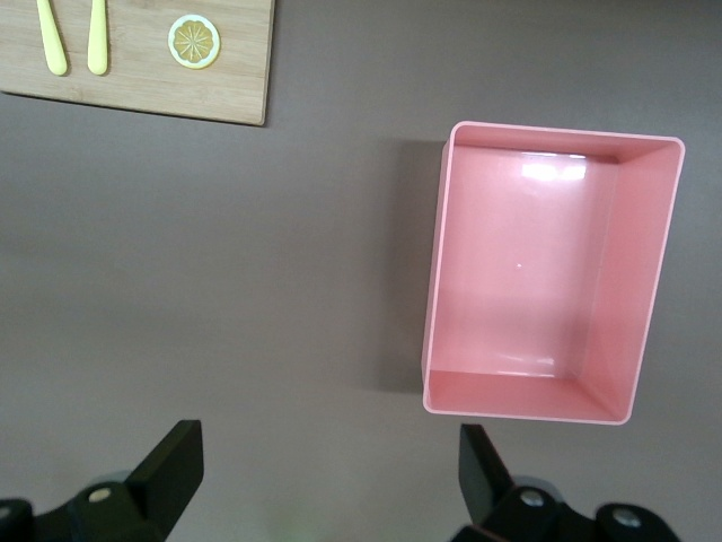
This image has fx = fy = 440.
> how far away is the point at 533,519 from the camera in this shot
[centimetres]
Around 9.6 cm.
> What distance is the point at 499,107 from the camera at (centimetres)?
Around 52.6 cm.
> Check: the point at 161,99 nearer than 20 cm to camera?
No
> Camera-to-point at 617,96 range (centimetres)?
The point at 617,96 sits about 52.1 cm away.
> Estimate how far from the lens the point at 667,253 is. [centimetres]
Around 55.4 cm.
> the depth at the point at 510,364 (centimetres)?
59.1 cm.
